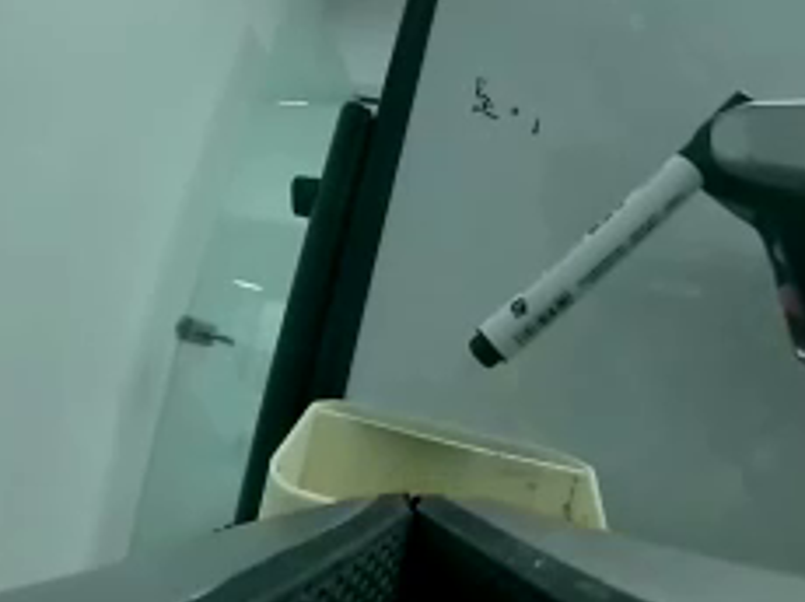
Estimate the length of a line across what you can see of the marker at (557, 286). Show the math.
True span ≈ 11.1 cm
Edge pixels: (477, 359), (694, 165)
Span in the image = √((694 − 477)² + (359 − 165)²) = 291 px
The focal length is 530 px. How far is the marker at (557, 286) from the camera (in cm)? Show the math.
Distance from the camera = focal length × true span / span in the image = 530 × 11.1 / 291 = 20.2 cm
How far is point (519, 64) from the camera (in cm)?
32.7
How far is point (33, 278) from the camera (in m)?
1.19
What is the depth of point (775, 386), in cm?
26.2
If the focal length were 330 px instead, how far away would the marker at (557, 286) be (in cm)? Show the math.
Distance from the camera = focal length × true span / span in the image = 330 × 11.1 / 291 = 12.6 cm
